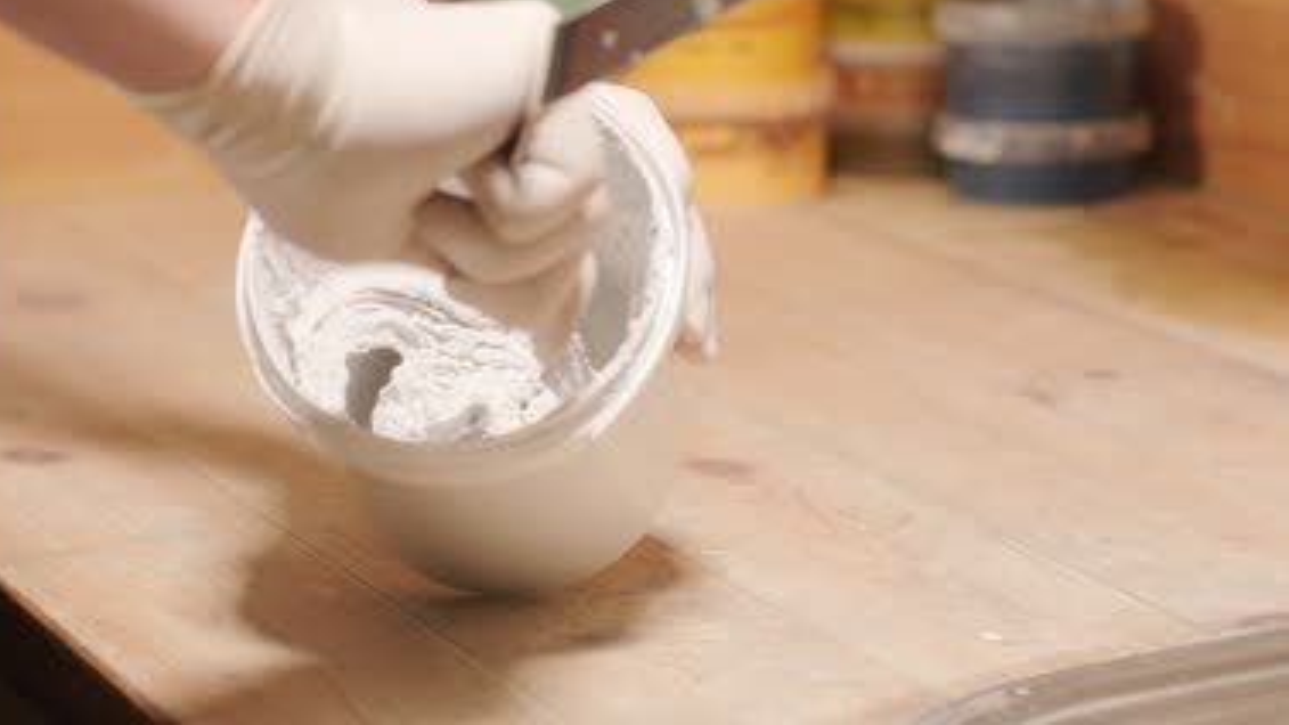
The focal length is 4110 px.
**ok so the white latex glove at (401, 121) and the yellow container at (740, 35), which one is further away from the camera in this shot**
the yellow container

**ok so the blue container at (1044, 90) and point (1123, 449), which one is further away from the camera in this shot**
the blue container at (1044, 90)

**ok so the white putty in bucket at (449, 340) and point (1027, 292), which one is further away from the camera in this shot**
point (1027, 292)

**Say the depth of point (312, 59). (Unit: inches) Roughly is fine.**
around 56 in

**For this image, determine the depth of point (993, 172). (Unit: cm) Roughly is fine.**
around 229 cm

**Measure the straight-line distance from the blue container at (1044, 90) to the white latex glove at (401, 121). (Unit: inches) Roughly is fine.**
around 35 in

